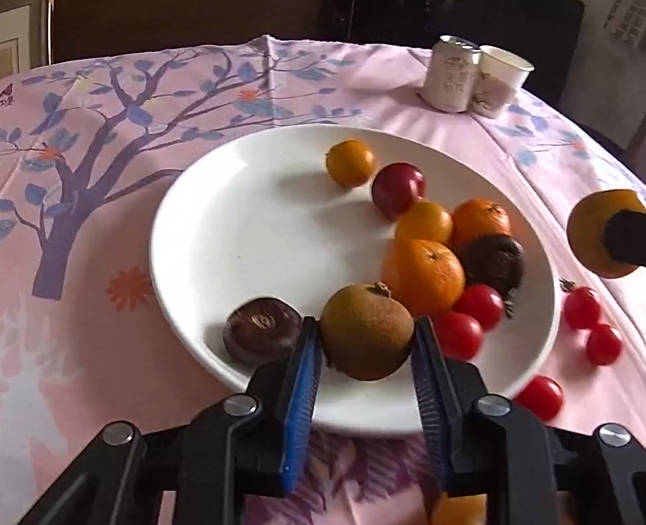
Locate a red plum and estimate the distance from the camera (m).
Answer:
(398, 189), 0.274 m

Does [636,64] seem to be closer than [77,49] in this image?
No

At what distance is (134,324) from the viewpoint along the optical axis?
8.50 inches

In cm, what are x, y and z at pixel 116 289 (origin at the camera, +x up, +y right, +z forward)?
(-1.8, -12.9, 23.0)

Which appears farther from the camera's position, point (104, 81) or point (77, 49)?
point (77, 49)

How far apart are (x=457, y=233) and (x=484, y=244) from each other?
0.027m

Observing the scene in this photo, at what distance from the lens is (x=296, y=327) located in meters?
0.198

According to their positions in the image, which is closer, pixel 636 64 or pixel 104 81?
pixel 104 81

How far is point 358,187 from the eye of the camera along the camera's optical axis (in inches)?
12.53

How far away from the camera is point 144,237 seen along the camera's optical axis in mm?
260

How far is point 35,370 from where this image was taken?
0.181 m

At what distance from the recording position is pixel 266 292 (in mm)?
238

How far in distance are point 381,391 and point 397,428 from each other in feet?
0.132

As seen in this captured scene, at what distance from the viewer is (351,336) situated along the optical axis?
11.0 cm

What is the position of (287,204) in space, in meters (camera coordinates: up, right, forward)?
(0.042, -0.026, 0.294)

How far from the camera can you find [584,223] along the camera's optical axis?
130 millimetres

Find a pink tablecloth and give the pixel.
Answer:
(9, 258)

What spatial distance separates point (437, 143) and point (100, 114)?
367 millimetres

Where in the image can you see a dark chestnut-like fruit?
(493, 258)

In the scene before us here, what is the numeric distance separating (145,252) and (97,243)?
0.040 m

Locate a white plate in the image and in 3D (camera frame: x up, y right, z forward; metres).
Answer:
(239,219), at (0.029, -0.057, 0.273)
